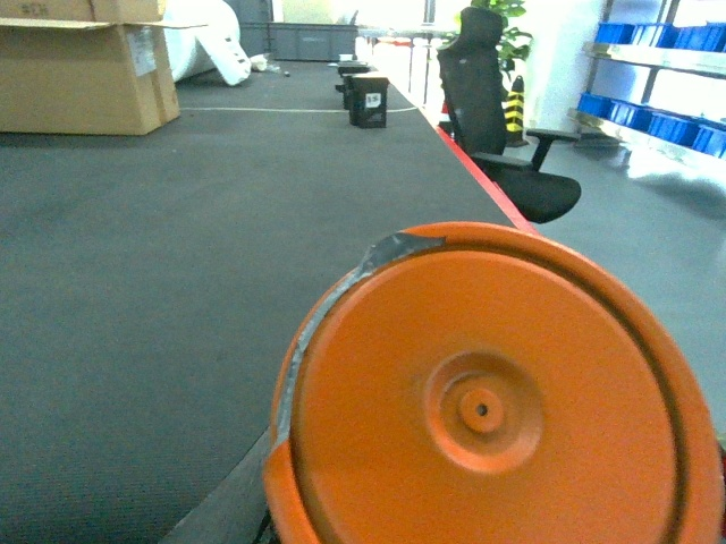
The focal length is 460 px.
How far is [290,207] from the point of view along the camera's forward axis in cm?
76.2

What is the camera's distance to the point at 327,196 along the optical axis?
0.816 m

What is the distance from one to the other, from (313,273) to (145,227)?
0.965 feet

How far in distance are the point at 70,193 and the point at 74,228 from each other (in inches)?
6.68

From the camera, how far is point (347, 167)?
0.965 m

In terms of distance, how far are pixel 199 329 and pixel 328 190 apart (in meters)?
0.445

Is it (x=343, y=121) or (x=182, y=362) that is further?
(x=343, y=121)

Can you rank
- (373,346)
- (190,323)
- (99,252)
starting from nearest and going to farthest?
(373,346), (190,323), (99,252)

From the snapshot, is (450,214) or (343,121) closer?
(450,214)

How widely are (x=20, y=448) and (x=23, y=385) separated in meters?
0.073

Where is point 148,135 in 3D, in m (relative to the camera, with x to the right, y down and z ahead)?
(-0.561, -0.368, 1.134)

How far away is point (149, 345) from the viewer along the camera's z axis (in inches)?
17.32

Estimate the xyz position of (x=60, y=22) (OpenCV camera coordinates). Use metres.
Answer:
(-0.633, -0.530, 0.923)

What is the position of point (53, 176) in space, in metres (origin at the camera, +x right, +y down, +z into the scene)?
(-0.607, -0.203, 0.863)

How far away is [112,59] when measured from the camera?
103.3cm

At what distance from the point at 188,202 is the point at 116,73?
0.529 m

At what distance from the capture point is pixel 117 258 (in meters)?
0.589

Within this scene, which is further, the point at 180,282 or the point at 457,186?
the point at 457,186

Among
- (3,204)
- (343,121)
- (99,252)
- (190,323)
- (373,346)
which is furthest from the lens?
(343,121)

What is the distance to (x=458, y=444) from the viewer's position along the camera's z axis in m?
0.073

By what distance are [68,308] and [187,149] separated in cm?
65.6

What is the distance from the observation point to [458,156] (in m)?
1.047

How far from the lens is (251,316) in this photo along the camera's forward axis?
485mm
